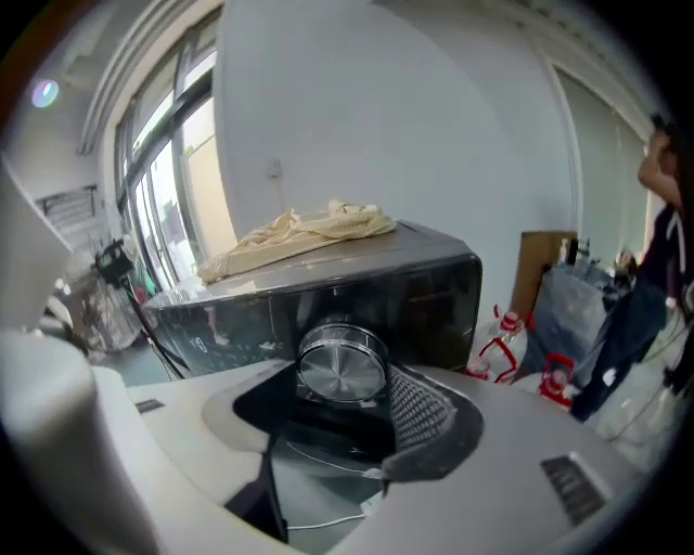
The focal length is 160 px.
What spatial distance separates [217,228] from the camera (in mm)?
1246

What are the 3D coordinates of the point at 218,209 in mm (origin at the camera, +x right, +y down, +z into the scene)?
(-1113, -614, 1169)

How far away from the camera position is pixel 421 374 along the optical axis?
79mm

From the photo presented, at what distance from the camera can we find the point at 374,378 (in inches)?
4.11

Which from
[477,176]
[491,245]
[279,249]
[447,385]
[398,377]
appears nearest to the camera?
[447,385]

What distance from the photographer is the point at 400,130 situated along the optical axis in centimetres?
57.4

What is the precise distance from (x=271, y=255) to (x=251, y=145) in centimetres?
93.8

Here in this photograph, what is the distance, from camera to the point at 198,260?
142.2cm

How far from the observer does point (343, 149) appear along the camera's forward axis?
2.131ft

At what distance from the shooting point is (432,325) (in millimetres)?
106

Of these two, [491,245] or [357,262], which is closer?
[357,262]

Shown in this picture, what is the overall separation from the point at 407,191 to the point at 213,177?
5.130 ft

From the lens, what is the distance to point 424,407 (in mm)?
66

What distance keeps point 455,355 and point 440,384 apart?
6.7 cm

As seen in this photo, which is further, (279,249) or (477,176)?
(477,176)

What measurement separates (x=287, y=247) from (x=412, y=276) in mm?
188

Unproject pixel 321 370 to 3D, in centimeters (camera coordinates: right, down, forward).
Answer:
(-1.6, 6.4, 10.5)

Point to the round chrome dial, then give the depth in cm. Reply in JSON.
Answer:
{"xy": [344, 368], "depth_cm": 10.4}
